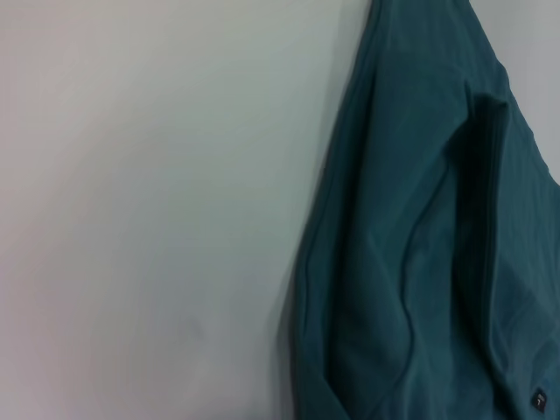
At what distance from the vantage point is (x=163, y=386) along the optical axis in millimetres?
153

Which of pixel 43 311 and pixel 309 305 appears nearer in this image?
pixel 43 311

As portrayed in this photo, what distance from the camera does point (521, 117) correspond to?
503 millimetres

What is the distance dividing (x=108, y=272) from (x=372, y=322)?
4.30 inches

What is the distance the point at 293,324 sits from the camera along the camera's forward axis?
7.94 inches

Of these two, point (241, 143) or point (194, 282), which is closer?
point (194, 282)

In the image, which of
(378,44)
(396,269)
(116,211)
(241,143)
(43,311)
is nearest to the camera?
(43,311)

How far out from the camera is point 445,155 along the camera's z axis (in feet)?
0.902

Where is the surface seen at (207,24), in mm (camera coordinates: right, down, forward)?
(-24, -68, 193)

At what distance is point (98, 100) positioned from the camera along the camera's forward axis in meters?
0.152

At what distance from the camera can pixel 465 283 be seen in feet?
0.962

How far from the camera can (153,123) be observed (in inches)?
6.53

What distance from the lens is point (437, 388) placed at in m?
0.273

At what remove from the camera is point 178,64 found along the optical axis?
0.585 ft

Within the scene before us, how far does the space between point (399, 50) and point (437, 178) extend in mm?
88

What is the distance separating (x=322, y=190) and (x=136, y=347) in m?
0.111

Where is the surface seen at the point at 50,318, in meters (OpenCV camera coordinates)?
(-0.055, 0.026, 0.131)

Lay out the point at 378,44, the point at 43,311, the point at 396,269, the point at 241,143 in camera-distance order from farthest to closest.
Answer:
1. the point at 378,44
2. the point at 396,269
3. the point at 241,143
4. the point at 43,311

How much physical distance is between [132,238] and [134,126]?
0.034 metres

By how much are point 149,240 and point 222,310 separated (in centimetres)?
3.6

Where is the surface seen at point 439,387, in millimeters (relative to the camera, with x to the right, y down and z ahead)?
(85, 89, 276)

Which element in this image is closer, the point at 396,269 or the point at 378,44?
the point at 396,269

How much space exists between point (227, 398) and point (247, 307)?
0.030 metres
